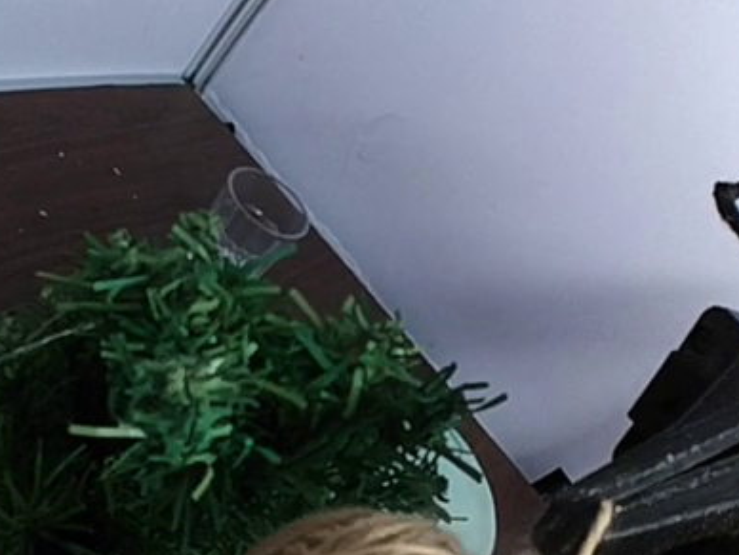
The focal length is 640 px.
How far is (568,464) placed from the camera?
746 millimetres

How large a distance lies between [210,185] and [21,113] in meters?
0.215

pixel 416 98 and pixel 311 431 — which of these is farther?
pixel 416 98

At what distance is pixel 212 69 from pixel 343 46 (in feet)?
0.639

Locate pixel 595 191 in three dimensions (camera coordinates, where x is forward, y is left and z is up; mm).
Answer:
(665, -244, 96)

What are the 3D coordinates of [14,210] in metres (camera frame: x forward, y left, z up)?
(0.465, 0.287, 0.059)

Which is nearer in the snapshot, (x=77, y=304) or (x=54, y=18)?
(x=77, y=304)

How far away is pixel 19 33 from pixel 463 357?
0.619m

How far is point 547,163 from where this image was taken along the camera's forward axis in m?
0.681

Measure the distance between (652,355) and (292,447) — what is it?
0.632 m

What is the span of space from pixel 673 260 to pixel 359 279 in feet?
1.241

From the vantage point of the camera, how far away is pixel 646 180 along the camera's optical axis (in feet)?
2.089

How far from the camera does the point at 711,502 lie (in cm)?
10.0

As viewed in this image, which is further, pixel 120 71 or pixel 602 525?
pixel 120 71

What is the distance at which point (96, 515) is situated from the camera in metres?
0.131

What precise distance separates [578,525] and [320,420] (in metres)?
0.066

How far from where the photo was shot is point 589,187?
0.666 metres

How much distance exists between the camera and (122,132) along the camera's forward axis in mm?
629

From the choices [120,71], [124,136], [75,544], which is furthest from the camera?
[120,71]

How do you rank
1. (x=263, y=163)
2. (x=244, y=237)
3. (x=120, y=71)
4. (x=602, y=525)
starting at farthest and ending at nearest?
(x=263, y=163) → (x=120, y=71) → (x=244, y=237) → (x=602, y=525)

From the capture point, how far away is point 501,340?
74.9 cm

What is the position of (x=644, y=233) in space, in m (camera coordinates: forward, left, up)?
(0.650, -0.297, 0.051)

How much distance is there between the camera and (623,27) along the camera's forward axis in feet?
2.003
